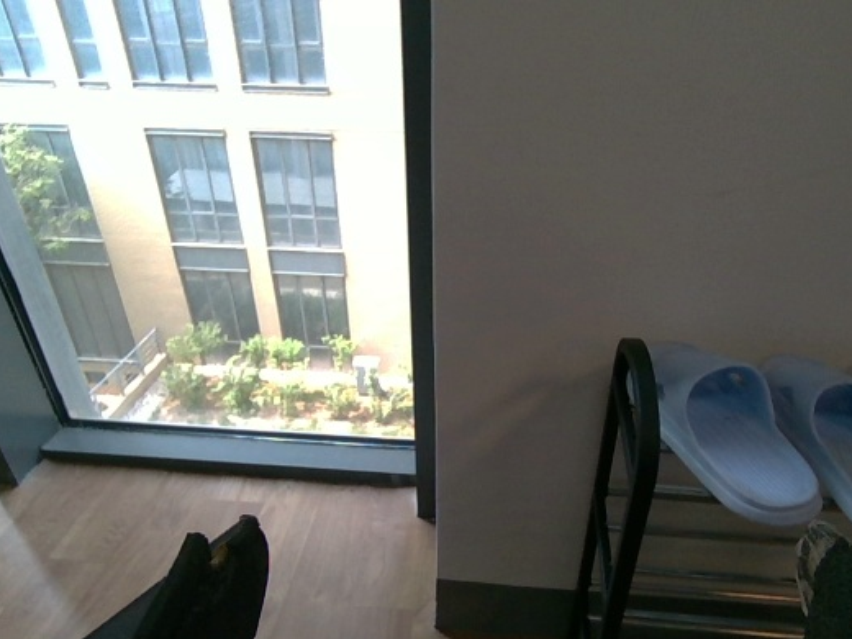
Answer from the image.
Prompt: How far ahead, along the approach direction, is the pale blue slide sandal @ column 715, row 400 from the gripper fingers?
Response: roughly 365 mm

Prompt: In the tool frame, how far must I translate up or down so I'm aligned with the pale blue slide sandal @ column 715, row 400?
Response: 184 mm down

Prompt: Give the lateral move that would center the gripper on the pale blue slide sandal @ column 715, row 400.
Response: 185 mm to the right

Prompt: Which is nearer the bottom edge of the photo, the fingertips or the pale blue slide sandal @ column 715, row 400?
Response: the fingertips

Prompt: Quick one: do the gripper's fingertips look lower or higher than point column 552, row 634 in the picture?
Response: higher

